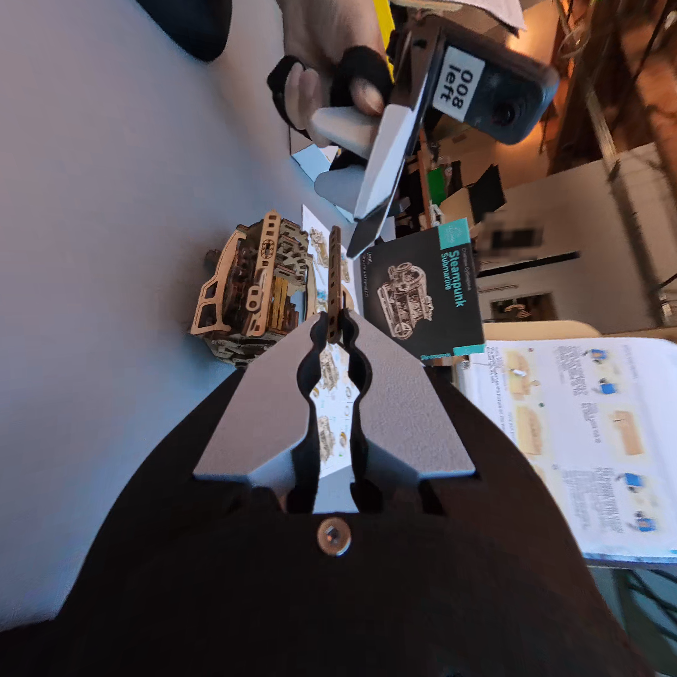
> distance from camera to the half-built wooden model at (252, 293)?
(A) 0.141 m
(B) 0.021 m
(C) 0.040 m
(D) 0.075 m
A
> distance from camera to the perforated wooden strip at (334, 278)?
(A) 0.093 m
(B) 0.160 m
B
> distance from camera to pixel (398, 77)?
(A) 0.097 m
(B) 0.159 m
B
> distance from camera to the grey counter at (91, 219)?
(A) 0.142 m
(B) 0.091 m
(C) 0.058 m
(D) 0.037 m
A
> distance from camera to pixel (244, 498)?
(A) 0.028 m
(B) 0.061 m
B
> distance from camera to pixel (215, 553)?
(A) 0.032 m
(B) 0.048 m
B
